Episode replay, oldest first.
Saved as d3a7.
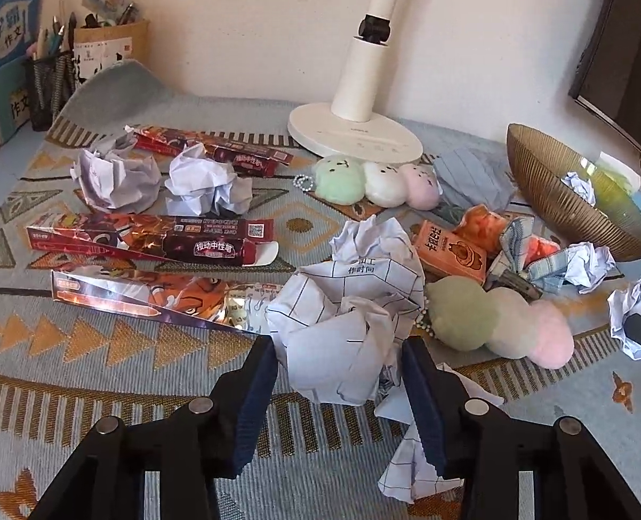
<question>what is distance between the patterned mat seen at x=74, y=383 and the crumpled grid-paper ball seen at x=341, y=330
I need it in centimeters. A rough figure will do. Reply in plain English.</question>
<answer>Roughly 13 cm in a straight line.</answer>
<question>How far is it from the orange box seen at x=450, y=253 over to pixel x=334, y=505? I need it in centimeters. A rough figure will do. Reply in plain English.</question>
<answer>Roughly 17 cm.</answer>
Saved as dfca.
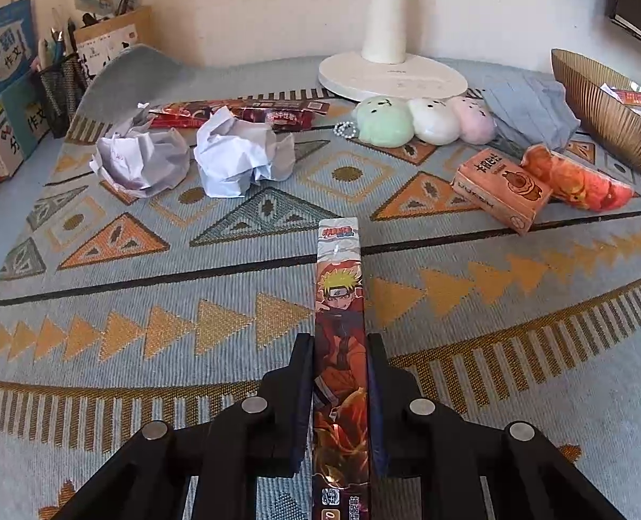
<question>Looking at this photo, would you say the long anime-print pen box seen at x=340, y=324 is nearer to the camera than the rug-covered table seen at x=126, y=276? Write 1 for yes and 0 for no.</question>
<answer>1</answer>
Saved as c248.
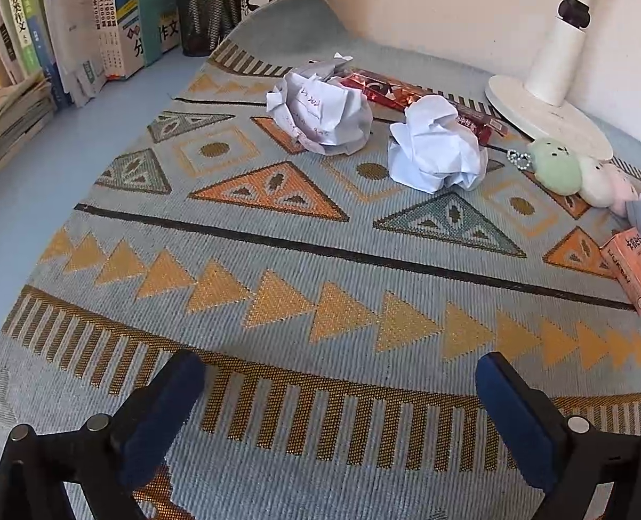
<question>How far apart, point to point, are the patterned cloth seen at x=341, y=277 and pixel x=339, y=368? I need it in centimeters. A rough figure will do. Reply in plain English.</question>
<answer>Approximately 4 cm.</answer>
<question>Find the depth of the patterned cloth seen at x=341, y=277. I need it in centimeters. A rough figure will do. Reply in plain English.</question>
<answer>Close to 14 cm.</answer>
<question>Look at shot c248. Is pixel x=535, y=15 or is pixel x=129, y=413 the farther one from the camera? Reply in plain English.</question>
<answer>Pixel x=535, y=15, by depth.</answer>
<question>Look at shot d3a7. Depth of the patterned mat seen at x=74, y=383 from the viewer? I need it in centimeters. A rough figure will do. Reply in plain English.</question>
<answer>Its depth is about 12 cm.</answer>
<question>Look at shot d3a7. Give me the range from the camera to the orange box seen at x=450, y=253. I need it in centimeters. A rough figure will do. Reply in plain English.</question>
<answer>Looks like 21 cm.</answer>
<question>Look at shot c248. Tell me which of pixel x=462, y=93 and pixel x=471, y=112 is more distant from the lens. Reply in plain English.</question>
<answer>Pixel x=462, y=93 is further away.</answer>
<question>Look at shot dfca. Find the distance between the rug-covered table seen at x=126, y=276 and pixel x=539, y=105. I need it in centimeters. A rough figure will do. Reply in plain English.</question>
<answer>Estimated: 28 cm.</answer>
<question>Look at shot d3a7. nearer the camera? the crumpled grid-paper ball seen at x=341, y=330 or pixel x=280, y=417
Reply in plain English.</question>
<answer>The crumpled grid-paper ball seen at x=341, y=330 is nearer.</answer>
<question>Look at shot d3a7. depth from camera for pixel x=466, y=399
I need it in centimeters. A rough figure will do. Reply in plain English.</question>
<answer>It's 8 cm away.</answer>
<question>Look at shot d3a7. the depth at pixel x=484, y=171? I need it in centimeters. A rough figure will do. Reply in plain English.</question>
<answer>Estimated at 22 cm.</answer>
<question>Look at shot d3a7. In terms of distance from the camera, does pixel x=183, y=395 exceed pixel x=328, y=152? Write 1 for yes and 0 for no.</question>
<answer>0</answer>
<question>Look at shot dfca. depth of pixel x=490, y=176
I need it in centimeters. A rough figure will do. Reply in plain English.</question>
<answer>17 cm.</answer>
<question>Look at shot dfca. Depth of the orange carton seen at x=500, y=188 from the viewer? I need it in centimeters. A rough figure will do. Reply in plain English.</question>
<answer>About 16 cm from the camera.</answer>
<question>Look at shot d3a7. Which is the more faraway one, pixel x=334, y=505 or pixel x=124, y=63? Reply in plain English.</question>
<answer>pixel x=124, y=63</answer>
